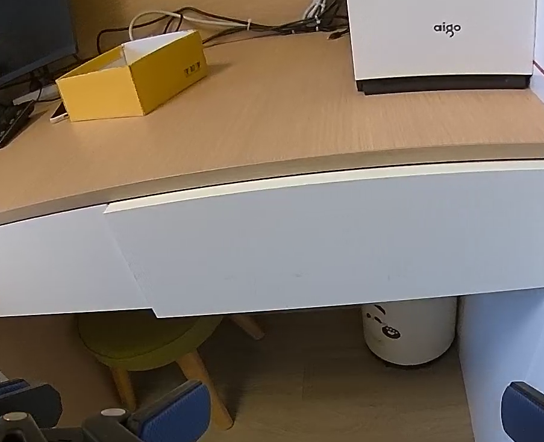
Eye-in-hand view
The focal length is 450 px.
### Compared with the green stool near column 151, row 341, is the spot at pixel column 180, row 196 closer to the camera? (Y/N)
Y

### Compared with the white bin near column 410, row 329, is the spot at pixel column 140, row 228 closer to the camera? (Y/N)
Y

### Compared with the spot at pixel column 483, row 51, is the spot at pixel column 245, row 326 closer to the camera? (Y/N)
N

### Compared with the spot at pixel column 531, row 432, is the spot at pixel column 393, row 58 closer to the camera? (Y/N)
N

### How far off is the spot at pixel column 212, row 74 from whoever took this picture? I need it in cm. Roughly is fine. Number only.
68

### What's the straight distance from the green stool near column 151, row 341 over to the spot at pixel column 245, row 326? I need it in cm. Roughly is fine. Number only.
37

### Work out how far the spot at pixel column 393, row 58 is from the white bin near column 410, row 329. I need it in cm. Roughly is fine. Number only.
69

